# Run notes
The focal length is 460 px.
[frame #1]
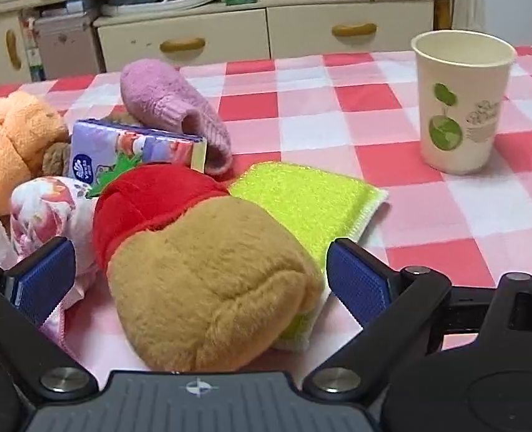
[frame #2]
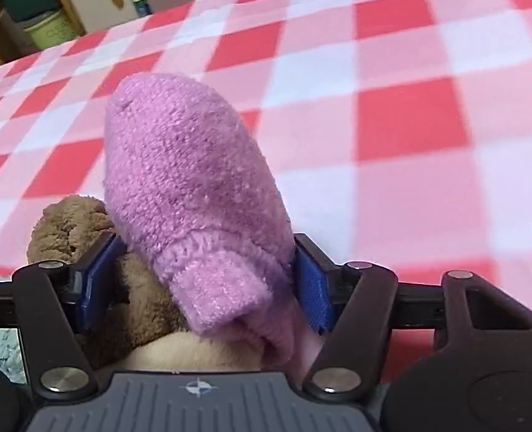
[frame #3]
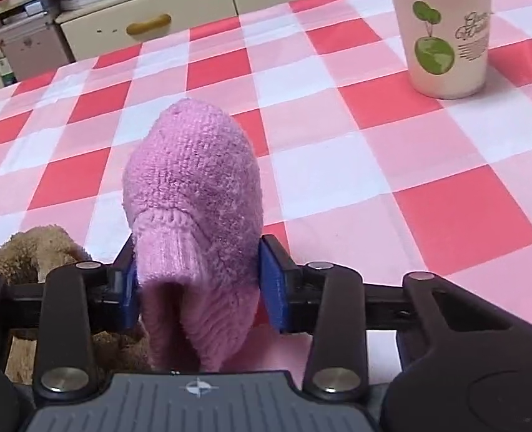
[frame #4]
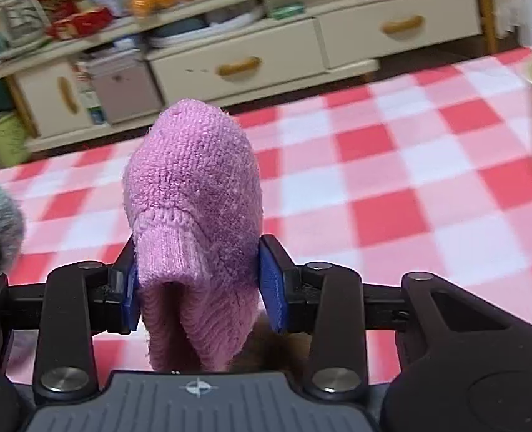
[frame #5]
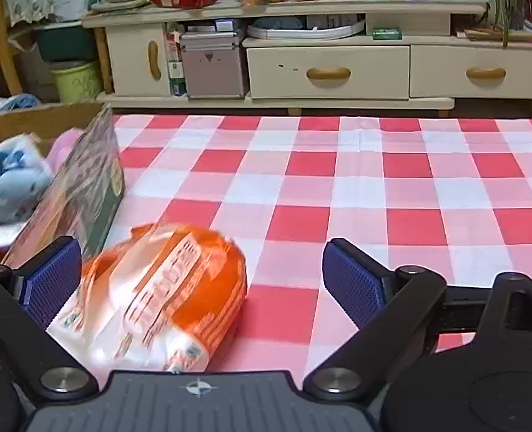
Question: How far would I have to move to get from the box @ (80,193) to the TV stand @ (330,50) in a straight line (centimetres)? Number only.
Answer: 118.9

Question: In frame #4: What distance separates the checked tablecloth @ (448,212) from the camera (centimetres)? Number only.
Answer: 31.1

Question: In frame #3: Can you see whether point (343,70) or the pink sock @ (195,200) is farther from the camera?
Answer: point (343,70)

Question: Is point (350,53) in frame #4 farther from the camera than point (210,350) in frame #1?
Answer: yep

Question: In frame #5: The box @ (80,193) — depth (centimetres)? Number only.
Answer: 33.8

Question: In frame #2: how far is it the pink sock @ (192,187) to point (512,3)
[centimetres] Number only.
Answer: 24.8

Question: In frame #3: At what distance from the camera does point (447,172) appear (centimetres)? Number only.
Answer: 21.5

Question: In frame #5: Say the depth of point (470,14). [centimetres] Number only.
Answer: 130.0

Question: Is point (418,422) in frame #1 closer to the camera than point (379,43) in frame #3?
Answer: yep

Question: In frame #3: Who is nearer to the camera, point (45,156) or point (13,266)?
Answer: point (13,266)

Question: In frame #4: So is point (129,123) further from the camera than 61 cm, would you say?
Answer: yep

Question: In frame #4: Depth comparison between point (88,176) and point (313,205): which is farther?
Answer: point (88,176)

